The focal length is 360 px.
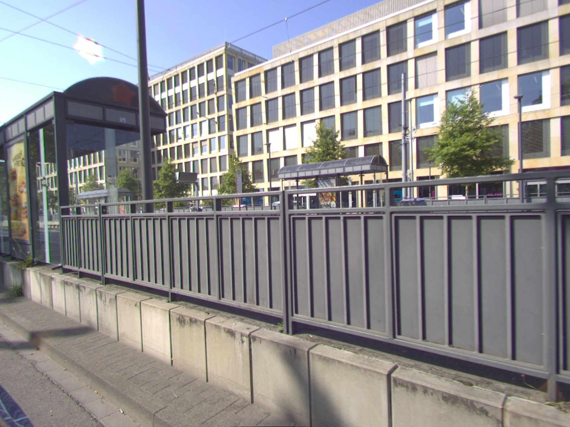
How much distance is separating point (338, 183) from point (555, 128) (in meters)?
20.5

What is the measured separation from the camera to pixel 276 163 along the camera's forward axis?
45588 mm

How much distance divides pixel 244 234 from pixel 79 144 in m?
9.81

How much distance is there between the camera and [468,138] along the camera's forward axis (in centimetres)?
2415

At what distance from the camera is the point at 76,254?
6828mm

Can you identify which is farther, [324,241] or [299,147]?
[299,147]

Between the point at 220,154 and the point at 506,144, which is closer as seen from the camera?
the point at 506,144

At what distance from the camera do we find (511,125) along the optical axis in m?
29.6

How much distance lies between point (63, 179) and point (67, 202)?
1.25 feet

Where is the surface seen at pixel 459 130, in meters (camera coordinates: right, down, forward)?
(12.70, -5.89, 26.35)

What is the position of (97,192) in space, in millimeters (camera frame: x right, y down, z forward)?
(-34489, -3798, 64119)

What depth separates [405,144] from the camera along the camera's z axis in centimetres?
2894

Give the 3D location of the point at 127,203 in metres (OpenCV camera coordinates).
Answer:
(-1.65, -0.10, 3.66)

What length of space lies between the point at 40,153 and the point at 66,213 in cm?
137

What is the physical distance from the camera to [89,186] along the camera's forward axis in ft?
209

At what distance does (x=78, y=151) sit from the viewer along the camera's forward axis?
347 inches

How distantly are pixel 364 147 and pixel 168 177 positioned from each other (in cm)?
2636

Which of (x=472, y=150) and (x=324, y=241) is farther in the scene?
(x=472, y=150)

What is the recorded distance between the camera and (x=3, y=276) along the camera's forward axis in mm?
6504

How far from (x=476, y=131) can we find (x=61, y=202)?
27518mm

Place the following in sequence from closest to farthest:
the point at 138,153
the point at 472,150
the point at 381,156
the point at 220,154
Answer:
the point at 138,153 < the point at 472,150 < the point at 381,156 < the point at 220,154

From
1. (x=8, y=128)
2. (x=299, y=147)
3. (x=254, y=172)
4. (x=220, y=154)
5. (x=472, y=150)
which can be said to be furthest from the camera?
(x=220, y=154)

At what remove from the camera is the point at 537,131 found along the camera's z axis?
28.8 m
